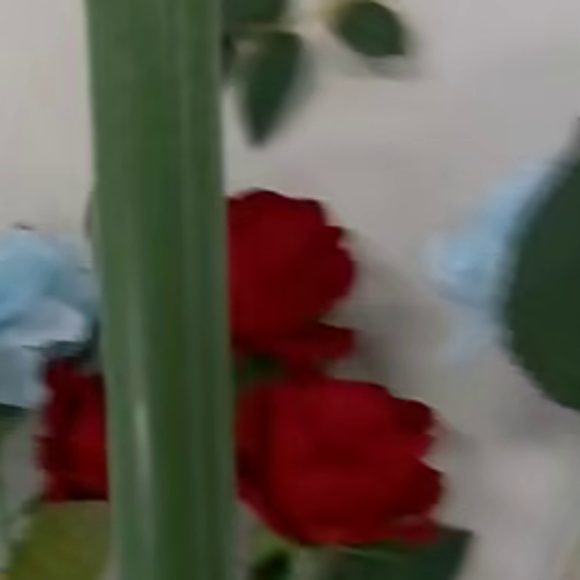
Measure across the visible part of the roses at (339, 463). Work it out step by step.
True size ≈ 6.1 cm
Edge pixels: (339, 379), (339, 546)
Apparent size = 546 - 379 = 167 px
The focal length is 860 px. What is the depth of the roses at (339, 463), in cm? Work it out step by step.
Depth = focal length × true size / apparent size = 860 × 6.1 / 167 = 31.4 cm
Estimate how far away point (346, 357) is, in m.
0.383
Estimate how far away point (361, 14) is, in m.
0.402
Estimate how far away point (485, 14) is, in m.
0.385
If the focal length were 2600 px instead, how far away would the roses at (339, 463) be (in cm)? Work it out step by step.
Depth = focal length × true size / apparent size = 2600 × 6.1 / 167 = 95.0 cm
